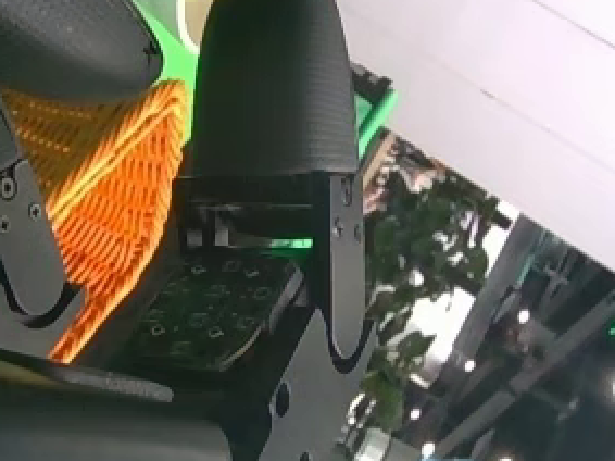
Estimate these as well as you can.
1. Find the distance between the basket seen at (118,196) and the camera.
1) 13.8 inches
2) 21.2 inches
2
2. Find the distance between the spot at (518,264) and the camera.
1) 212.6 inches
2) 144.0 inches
1
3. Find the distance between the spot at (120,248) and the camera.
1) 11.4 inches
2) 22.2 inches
2
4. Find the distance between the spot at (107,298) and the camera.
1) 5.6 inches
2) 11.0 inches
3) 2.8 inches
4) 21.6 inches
4
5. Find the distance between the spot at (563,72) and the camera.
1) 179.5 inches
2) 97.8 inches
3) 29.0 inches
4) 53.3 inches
2
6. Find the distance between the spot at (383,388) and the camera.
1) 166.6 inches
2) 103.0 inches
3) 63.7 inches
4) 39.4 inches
1
